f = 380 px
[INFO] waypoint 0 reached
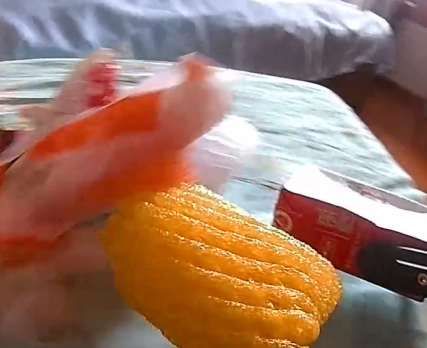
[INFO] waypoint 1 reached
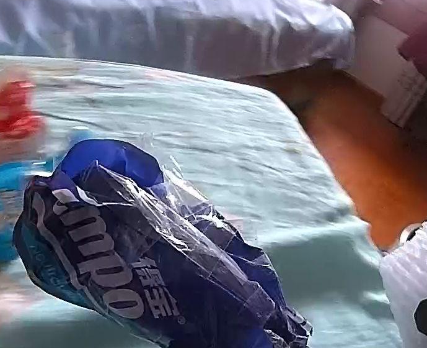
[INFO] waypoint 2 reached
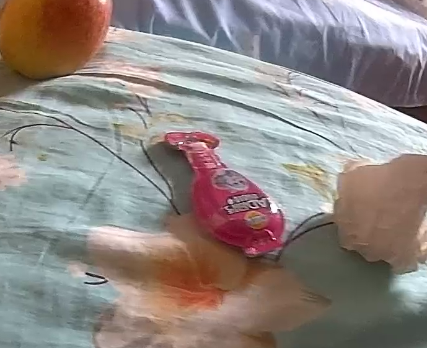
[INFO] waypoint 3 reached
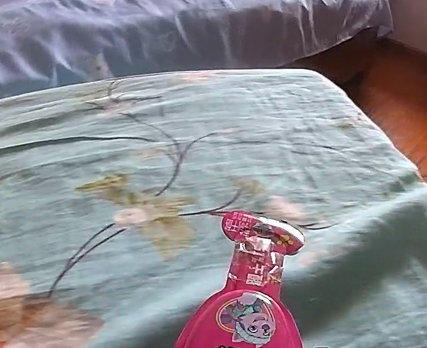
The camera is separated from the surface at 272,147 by 28.2 cm.
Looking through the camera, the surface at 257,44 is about 82.8 cm away.
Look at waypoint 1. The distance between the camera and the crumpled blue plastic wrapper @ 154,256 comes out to 9.1 cm.
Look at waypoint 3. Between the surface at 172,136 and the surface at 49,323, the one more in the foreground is the surface at 49,323.
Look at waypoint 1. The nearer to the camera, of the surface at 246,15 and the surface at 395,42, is the surface at 246,15.
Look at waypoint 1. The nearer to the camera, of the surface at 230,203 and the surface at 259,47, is the surface at 230,203.
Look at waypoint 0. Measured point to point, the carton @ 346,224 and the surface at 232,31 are 65.4 cm apart.
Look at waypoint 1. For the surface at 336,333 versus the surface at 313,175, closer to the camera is the surface at 336,333.
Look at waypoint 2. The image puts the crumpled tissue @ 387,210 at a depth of 18.6 cm.
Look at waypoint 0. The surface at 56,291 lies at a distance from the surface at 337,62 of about 126.7 cm.
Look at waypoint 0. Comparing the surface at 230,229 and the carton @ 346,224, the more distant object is the carton @ 346,224.
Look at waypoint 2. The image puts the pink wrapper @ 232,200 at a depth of 19.2 cm.
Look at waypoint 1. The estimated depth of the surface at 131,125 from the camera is 29.9 cm.
